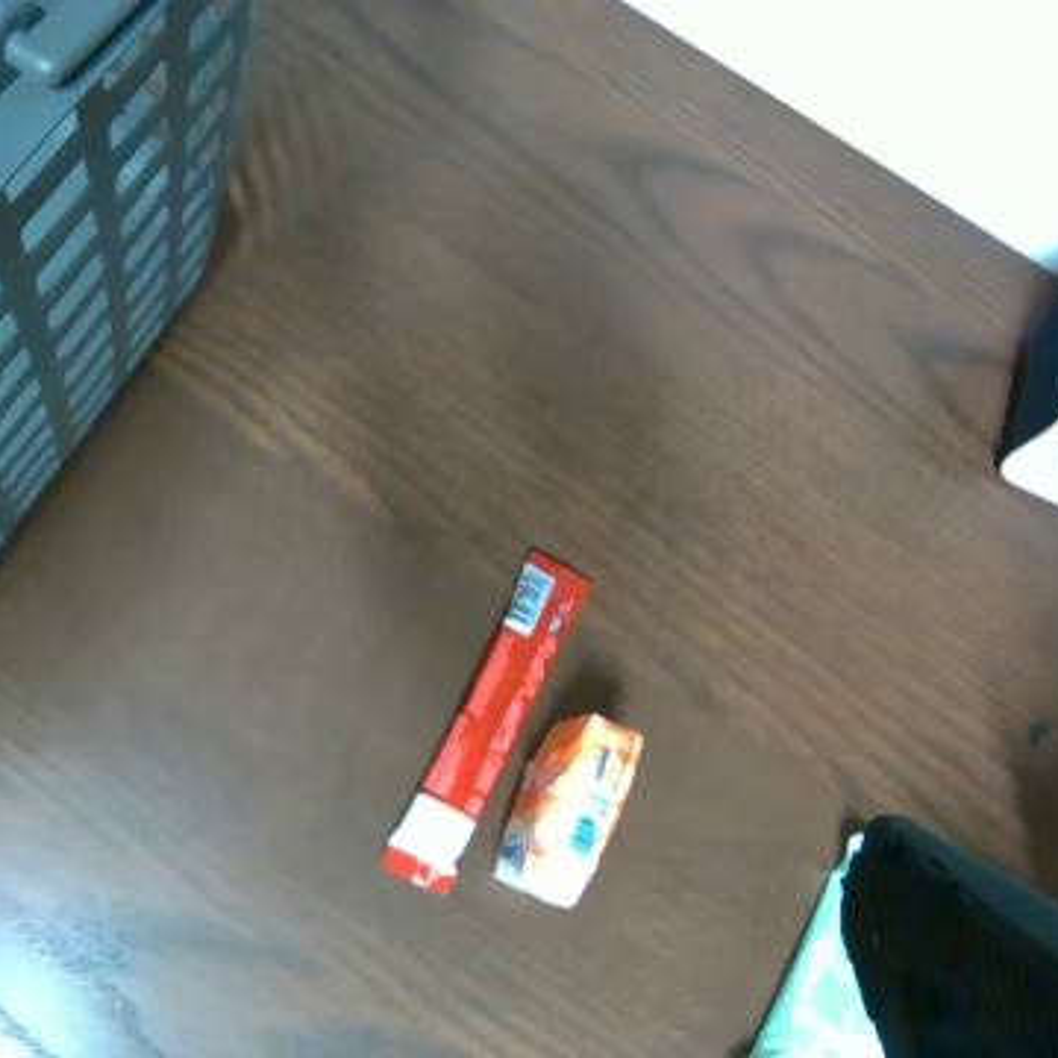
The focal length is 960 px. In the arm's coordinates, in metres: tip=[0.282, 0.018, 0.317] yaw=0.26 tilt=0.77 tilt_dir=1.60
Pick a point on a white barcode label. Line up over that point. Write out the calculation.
White barcode label: pixel (539, 586)
Going straight down, the gripper lands at: (254, 821)
Error right in the picture: about 0.125 m
Error up in the picture: about 0.107 m
Picture right, in the arm's axes = (cos(yaw), sin(yaw)) = (cos(0.26), sin(0.26)) = (0.966, 0.257)
Picture up, in the arm's axes = (-sin(yaw), cos(yaw)) = (-0.257, 0.966)
Move = error right * picture right + error up * picture up = 0.125 * (0.966, 0.257) + 0.107 * (-0.257, 0.966) = (0.093, 0.135) m
New position = tip + move = (0.282, 0.018) + (0.093, 0.135) = (0.375, 0.153) m
Length of the move = sqrt(0.093^2 + 0.135^2) = 0.164 m
Lined up to begin with (within 0.02 m)? 0.164 >= 0.02, so no
